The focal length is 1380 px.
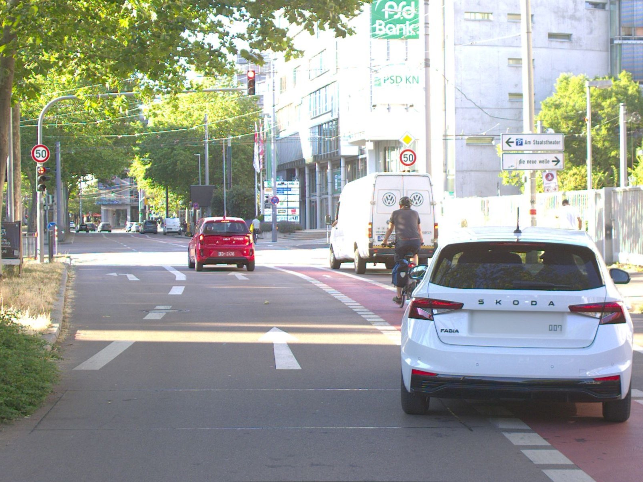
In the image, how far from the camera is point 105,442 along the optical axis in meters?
9.17

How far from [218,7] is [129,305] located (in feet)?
17.4

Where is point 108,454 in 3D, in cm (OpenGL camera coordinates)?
(-135, -135, -874)

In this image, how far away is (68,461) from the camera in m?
8.53

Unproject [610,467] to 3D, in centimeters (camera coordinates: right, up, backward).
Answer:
(178, -139, -849)

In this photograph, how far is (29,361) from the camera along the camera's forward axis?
407 inches

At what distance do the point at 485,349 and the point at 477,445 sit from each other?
711 millimetres

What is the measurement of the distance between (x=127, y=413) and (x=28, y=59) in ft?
31.1

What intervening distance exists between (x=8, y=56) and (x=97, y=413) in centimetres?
1145

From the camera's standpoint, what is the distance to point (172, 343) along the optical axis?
52.3 feet

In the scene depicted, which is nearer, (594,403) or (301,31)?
(594,403)

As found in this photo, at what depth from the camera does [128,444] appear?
30.0 ft

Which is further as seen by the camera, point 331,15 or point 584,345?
point 331,15

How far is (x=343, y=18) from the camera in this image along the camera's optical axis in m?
20.8

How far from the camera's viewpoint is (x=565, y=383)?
30.7 ft

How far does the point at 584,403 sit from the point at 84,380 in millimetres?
5028

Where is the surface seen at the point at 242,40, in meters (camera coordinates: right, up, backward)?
(-1.13, 2.86, -19.82)

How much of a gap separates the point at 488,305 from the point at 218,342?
694 centimetres

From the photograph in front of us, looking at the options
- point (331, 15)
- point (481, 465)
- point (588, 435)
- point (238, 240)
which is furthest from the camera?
point (238, 240)

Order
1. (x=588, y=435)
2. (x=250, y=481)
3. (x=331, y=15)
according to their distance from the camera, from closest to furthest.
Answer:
(x=250, y=481) → (x=588, y=435) → (x=331, y=15)

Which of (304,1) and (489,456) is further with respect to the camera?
(304,1)

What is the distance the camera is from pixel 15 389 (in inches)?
384

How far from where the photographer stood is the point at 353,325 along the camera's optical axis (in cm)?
1871
